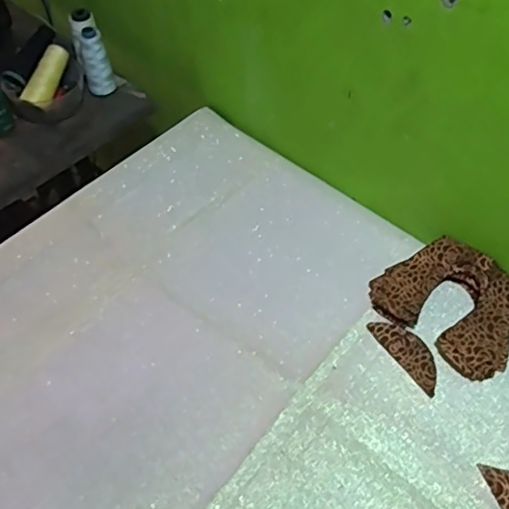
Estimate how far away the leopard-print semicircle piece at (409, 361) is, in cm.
65.9
